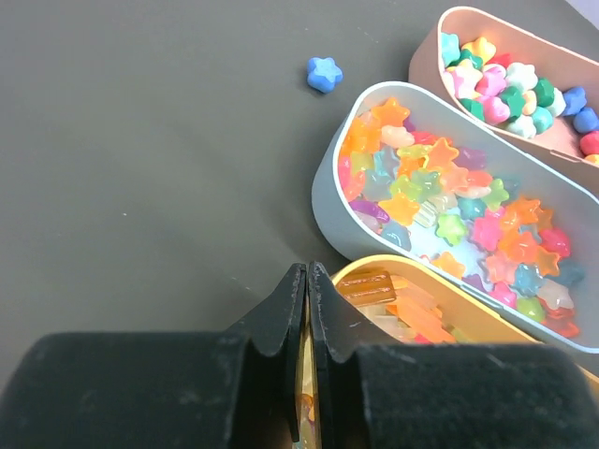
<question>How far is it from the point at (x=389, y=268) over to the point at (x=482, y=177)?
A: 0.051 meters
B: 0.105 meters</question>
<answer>B</answer>
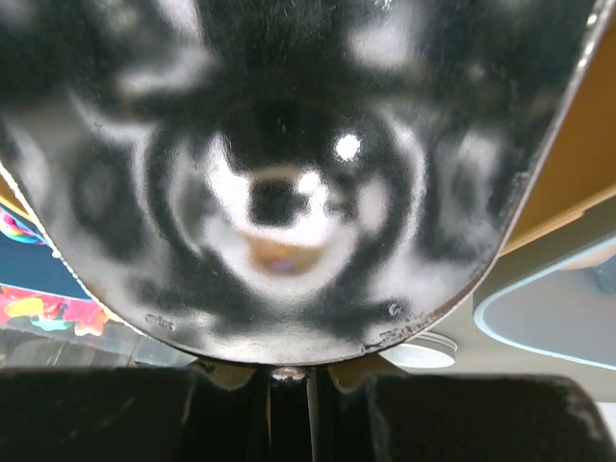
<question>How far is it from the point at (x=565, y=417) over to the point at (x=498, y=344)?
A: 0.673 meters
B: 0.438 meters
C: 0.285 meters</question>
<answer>C</answer>
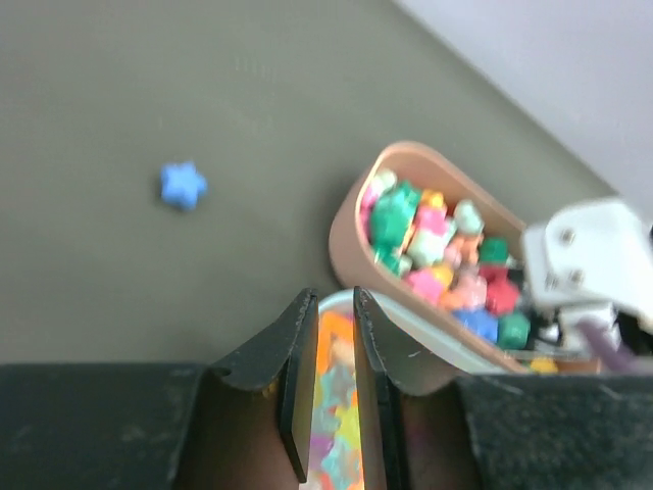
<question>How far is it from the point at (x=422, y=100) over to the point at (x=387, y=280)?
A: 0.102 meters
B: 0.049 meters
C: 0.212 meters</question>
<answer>C</answer>
